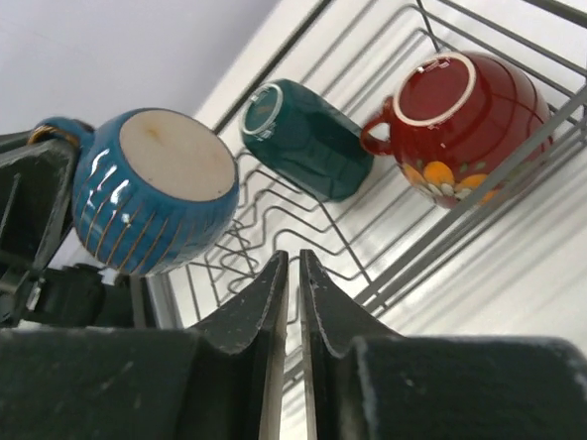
Is the claim 'the rack at (x=384, y=242) is not on the left side of the photo' correct?
1: no 2: yes
Answer:
2: yes
On a slide of this picture viewed from its printed side, which way from the red cup at (x=467, y=107) is the teal mug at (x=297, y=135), right or left?
1: left 2: right
Answer:
1: left
In a depth visualization where nearer surfaces are drawn brighter, which would appear brighter, the teal mug or the blue cup at (x=157, y=182)?
1: the teal mug 2: the blue cup
Answer:
2: the blue cup
If the image were flipped only top to bottom, which side of the red cup at (x=467, y=107) would the teal mug be on, left or right?
1: right 2: left
Answer:
2: left
